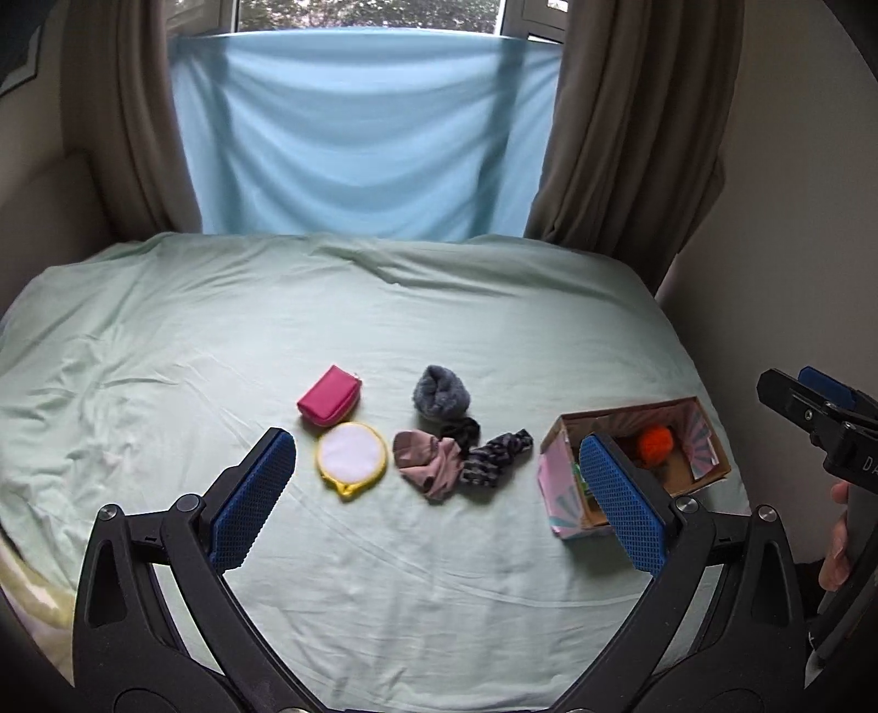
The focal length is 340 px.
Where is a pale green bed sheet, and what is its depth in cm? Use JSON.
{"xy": [147, 362], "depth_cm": 51.5}
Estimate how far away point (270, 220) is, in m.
1.038
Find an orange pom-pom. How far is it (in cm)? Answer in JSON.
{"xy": [657, 439], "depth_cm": 46.0}
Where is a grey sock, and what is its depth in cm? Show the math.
Position in the image: (440, 397)
Edge pixels: (418, 381), (465, 411)
Apparent span = √((465 − 418)² + (411 − 381)²) = 56 px
Physical span ≈ 8.7 cm
Distance = focal length × physical span ÷ apparent span = 340 × 8.7 ÷ 56 = 52.8 cm
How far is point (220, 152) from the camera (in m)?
0.831
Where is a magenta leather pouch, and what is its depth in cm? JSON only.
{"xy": [330, 399], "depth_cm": 50.0}
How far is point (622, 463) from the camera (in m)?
0.085
